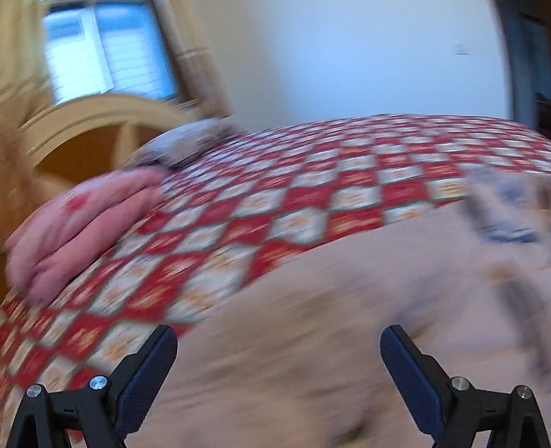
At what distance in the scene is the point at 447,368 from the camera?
0.446 feet

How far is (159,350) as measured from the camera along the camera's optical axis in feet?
0.28

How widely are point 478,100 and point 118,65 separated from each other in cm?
266.0

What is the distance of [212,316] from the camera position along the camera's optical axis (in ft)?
0.67

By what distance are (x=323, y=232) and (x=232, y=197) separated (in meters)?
0.28

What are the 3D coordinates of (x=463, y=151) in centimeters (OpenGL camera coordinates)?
(50.9, 21.4, -57.0)

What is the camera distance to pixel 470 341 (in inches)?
5.61

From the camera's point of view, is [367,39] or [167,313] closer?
[167,313]

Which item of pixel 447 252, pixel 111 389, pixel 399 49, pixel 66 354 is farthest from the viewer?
pixel 399 49

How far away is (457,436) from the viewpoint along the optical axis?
0.114 ft

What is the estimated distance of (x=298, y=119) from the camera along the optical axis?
212.0 cm

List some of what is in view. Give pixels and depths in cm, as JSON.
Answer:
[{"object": "folded pink blanket", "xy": [75, 232], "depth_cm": 51.4}]

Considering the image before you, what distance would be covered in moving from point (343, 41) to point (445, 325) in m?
2.19

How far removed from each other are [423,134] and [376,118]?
16.67 inches

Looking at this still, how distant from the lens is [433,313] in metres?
0.18

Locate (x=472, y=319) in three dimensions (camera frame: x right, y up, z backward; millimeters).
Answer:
(158, -71, -156)

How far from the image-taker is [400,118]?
1083mm

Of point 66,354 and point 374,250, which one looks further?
point 66,354
